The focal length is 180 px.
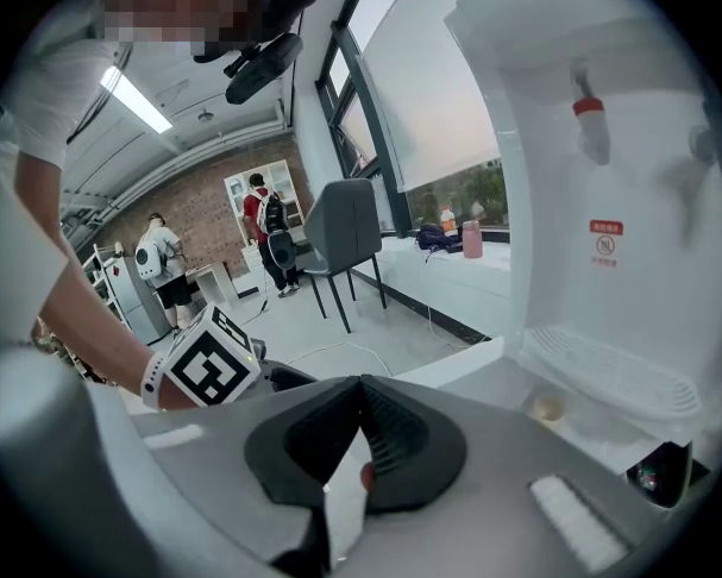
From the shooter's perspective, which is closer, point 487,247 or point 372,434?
point 372,434

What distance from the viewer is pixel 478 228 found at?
58.6 centimetres

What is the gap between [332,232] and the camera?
0.793 metres

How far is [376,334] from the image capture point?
3.327 feet

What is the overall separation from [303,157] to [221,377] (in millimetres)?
3161

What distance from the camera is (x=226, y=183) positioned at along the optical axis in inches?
82.81

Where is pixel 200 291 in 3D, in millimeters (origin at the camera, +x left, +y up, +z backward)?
(2653, -59, -2376)

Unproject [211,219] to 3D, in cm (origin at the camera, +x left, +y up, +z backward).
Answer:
(244.2, 112.7, -229.8)

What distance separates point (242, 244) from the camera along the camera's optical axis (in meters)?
2.591

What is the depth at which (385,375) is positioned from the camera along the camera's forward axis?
0.726m

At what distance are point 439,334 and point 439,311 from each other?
12.0 cm

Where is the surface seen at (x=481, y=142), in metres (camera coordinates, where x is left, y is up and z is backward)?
(-0.563, 0.684, -0.598)

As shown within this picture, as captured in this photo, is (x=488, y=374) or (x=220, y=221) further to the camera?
(x=220, y=221)

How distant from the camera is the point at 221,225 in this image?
2.389m

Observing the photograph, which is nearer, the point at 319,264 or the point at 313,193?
the point at 319,264

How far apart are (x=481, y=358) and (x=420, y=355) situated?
22.71 inches

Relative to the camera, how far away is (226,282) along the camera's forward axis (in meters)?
2.486

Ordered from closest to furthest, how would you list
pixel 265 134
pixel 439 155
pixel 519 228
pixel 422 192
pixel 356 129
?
pixel 519 228 < pixel 439 155 < pixel 422 192 < pixel 356 129 < pixel 265 134

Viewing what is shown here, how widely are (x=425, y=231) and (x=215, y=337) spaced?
997 mm

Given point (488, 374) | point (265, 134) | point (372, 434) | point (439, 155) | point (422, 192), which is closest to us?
point (372, 434)

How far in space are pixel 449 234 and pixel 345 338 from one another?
2.723ft

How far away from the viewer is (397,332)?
97.3cm

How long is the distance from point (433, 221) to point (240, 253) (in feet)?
9.524
